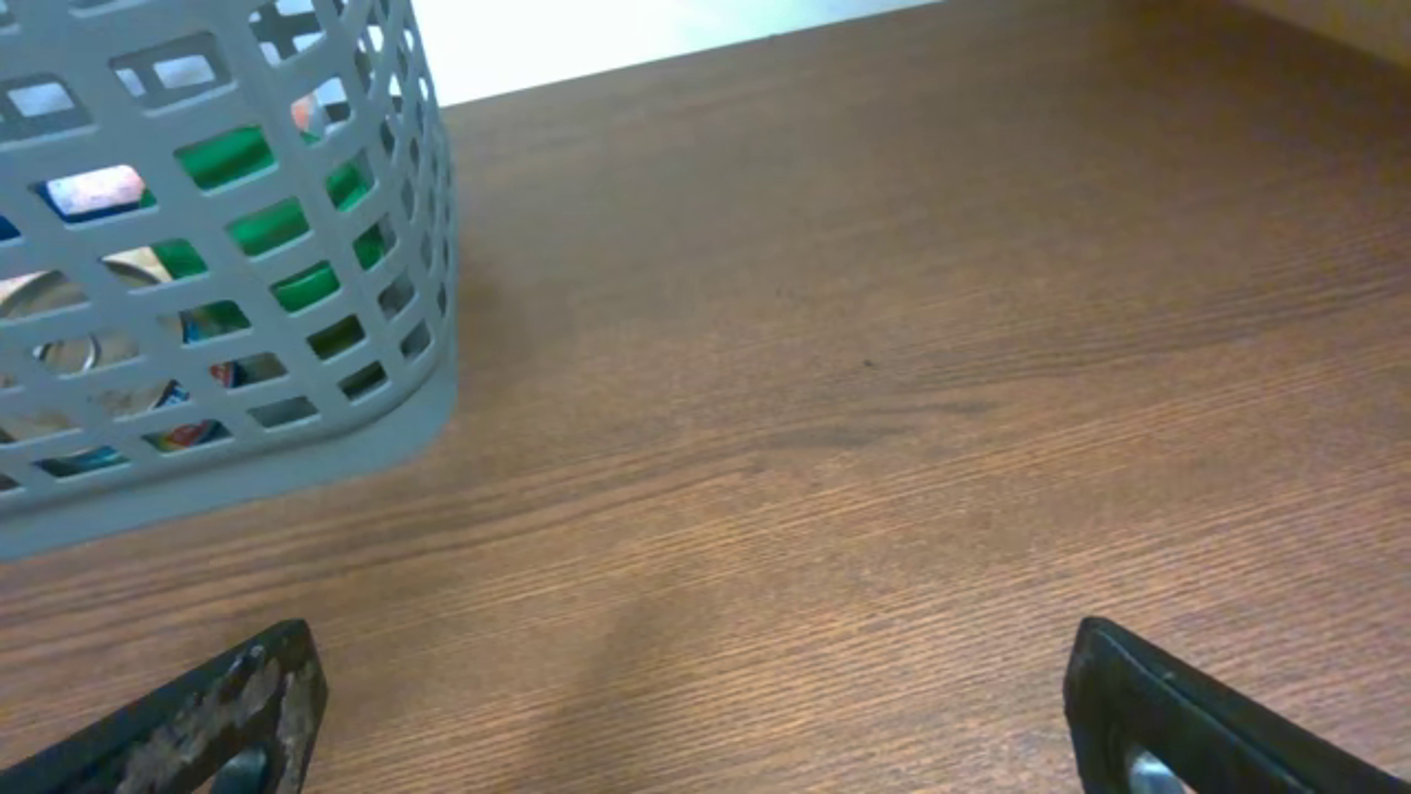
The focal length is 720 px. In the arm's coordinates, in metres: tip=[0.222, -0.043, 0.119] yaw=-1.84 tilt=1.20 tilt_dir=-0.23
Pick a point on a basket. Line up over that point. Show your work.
Basket: pixel (243, 431)
Going straight down, the gripper lands: below the image
Offset right in the image ≈ -0.182 m
Offset up in the image ≈ 0.133 m
Image right, in the arm's axes = (cos(yaw), sin(yaw)) = (cos(-1.84), sin(-1.84)) = (-0.266, -0.964)
Image up, in the arm's axes = (-sin(yaw), cos(yaw)) = (0.964, -0.266)
Move = offset right × image right + offset up × image up = -0.182 × (-0.266, -0.964) + 0.133 × (0.964, -0.266) = (0.177, 0.140) m
Goal = tip + move = (0.222, -0.043) + (0.177, 0.140) = (0.399, 0.097) m
Length of the move = √(0.177² + 0.140²) = 0.226 m
Lined up to begin with (within 0.02 m)? 0.226 ≥ 0.02, so no
